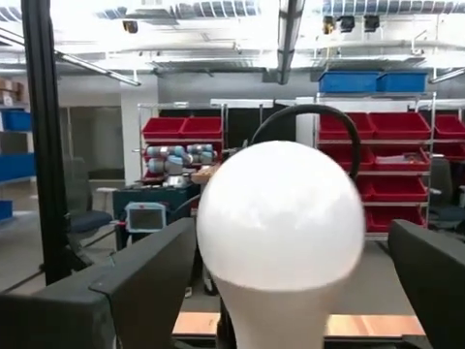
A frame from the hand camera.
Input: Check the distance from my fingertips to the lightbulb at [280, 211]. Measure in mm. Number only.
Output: 9
